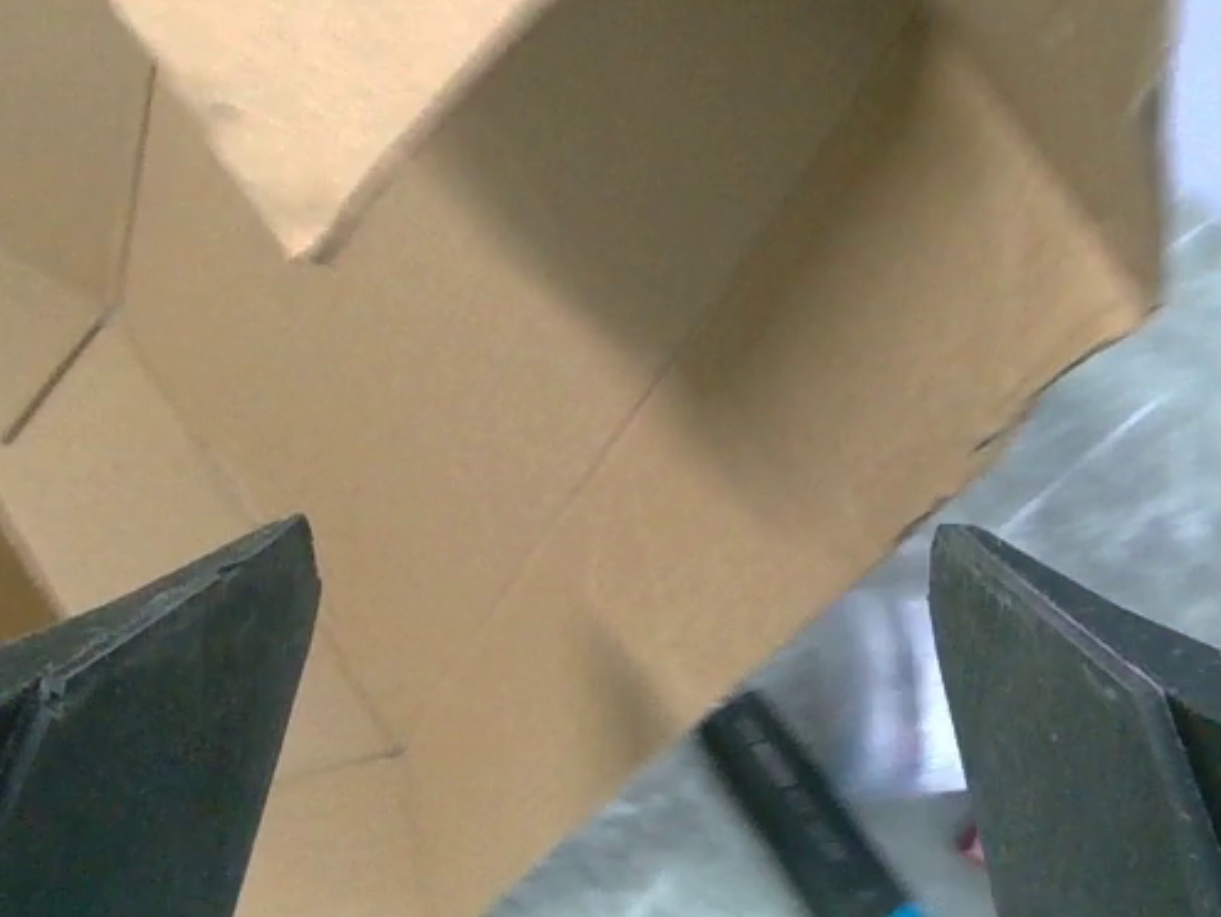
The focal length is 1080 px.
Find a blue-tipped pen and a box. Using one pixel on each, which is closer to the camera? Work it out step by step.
Blue-tipped pen: at (809, 821), depth ≈ 30.7 cm
Box: at (537, 325), depth ≈ 22.3 cm
Comparison: 22.3 < 30.7
Closer to the camera: box
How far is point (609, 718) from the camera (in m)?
0.223
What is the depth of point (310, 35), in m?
0.108
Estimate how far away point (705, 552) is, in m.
0.198
